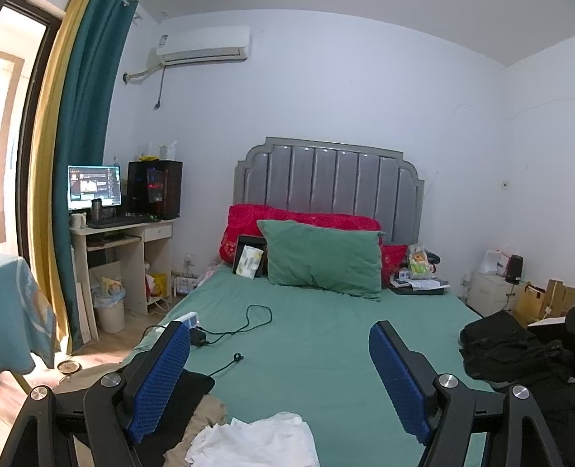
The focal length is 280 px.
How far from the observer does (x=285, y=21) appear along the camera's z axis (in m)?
1.91

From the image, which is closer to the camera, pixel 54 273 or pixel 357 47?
pixel 54 273

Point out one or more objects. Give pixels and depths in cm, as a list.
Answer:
- loosely folded white garment (256, 461): 38.3 cm
- desk (125, 242): 159.7 cm
- bed (328, 351): 86.1 cm
- green pillow (324, 258): 142.9 cm
- lit monitor (94, 188): 154.7 cm

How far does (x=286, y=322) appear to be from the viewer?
1055mm

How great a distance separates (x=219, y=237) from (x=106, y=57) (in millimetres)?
1690

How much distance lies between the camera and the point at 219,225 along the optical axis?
7.071 feet

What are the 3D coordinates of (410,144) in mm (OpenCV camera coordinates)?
(970, -707, 1989)

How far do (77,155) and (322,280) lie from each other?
1757mm

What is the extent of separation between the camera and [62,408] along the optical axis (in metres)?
0.06

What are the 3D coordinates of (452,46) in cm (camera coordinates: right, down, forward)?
(153.7, -176.1, 183.1)

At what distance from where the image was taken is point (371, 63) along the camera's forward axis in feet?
6.29

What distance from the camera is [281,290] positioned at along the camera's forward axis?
1.40 m

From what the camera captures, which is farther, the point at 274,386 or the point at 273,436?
the point at 274,386

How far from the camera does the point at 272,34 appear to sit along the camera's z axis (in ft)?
6.33

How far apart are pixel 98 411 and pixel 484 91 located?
296.4 cm

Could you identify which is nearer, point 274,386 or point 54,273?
point 274,386

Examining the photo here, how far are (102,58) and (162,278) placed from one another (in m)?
1.75

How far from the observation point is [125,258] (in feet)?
5.82
